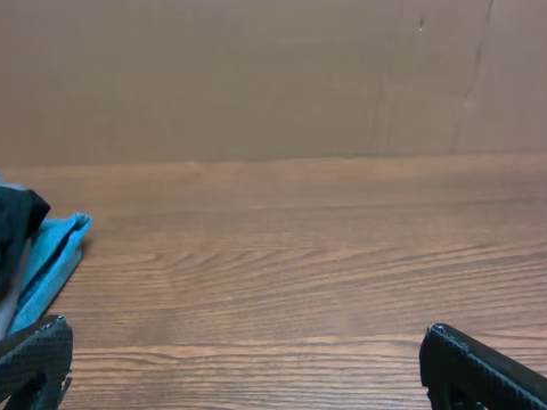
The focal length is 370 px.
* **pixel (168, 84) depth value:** 55 centimetres
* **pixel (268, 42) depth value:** 54 centimetres
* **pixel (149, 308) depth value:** 33 centimetres
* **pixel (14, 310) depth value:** 27 centimetres
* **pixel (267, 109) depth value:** 59 centimetres
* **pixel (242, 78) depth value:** 56 centimetres
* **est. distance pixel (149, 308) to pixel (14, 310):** 11 centimetres
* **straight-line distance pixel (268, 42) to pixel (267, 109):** 10 centimetres
